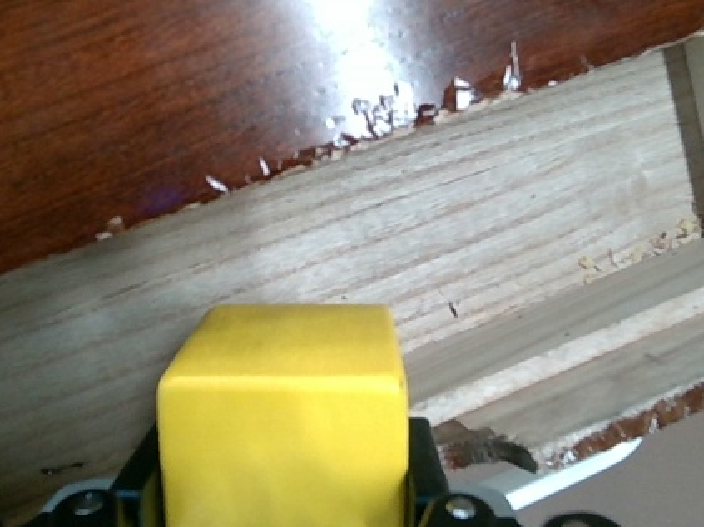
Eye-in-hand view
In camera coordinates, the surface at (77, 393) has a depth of 213 mm.
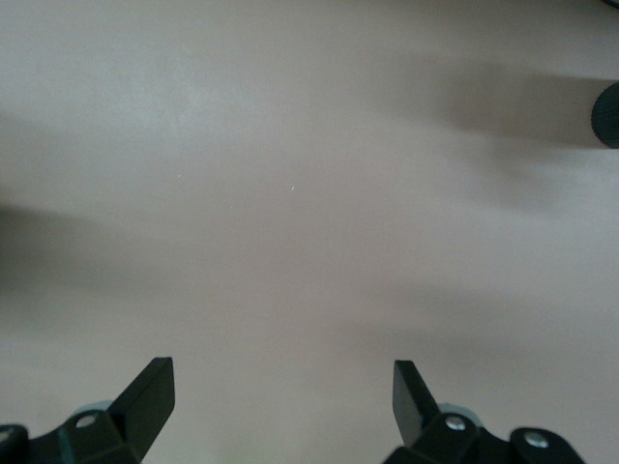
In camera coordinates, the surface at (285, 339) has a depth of 596 mm.
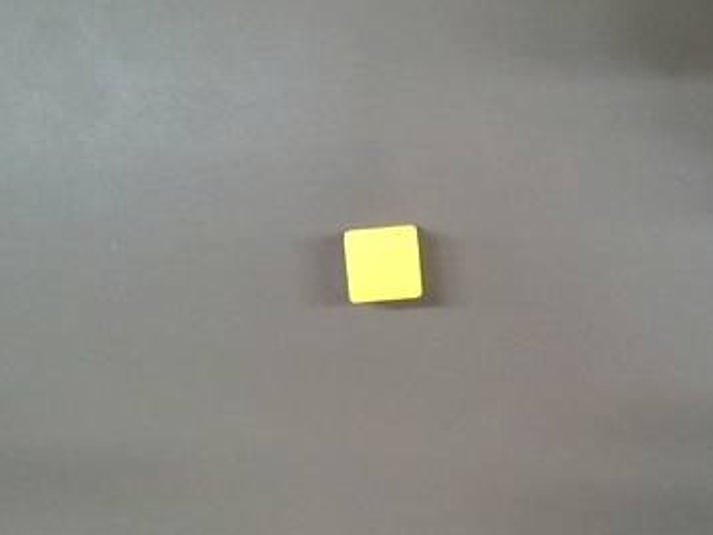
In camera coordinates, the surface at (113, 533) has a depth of 617 mm.
